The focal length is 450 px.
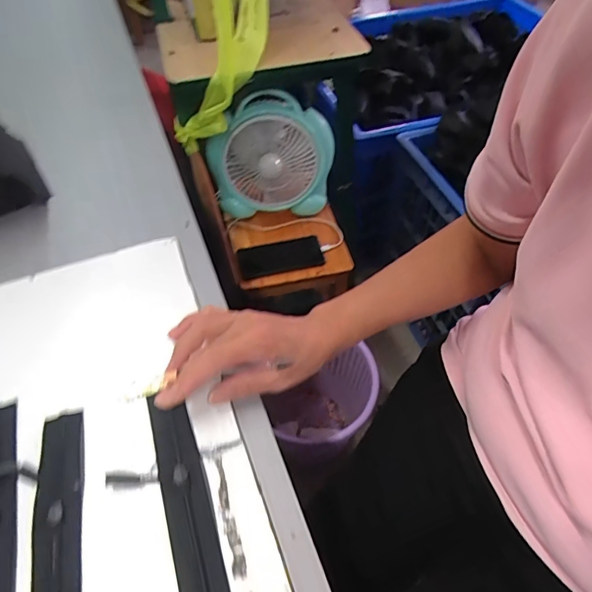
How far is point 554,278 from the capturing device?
0.286 meters

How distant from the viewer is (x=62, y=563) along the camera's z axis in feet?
1.002

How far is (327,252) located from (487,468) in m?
0.570

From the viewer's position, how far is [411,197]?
3.636 ft

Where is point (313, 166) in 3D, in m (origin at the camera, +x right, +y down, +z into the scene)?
(0.034, -0.258, 0.902)

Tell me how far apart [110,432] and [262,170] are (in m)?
0.636

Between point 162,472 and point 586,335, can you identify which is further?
point 162,472

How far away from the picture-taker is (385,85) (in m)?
1.201

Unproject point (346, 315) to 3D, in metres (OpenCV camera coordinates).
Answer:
(0.047, 0.018, 0.427)

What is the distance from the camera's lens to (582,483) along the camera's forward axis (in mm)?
298

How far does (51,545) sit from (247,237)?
691mm

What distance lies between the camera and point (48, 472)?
34.5cm

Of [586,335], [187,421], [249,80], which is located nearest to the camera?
[586,335]

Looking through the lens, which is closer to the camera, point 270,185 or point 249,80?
point 249,80

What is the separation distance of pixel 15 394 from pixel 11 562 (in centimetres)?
13.5

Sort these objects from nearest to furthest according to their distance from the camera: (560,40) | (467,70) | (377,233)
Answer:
(560,40) < (377,233) < (467,70)

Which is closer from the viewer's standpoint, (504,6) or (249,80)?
(249,80)

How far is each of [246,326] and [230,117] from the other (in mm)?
552

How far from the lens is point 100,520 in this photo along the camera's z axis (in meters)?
0.320

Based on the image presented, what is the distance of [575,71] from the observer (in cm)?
24.0

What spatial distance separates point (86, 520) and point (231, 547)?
0.346 ft

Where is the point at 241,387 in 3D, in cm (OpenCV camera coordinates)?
(-4.5, 7.5, 37.5)

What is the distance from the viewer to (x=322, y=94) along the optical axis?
1140 mm
